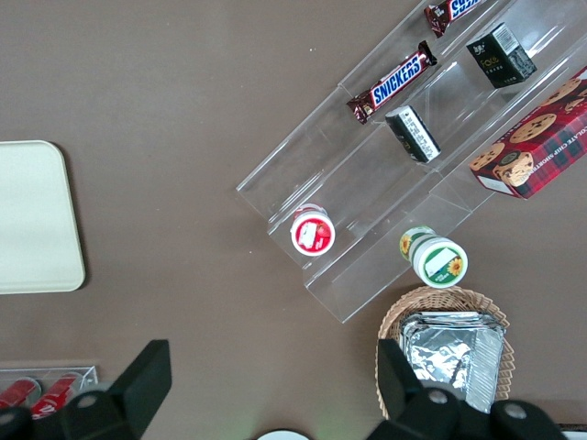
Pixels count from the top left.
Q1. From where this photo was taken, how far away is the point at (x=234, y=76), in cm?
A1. The camera is 54.3 cm from the point at (x=234, y=76).

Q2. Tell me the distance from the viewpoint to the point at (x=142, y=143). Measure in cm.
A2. 56.5 cm.

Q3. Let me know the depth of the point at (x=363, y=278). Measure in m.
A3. I'd estimate 0.536 m.

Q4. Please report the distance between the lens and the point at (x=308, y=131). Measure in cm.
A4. Roughly 56.2 cm from the viewpoint.

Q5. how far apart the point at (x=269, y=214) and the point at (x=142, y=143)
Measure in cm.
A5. Looks like 22.4 cm.

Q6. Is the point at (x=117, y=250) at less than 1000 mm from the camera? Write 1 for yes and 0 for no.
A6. 1

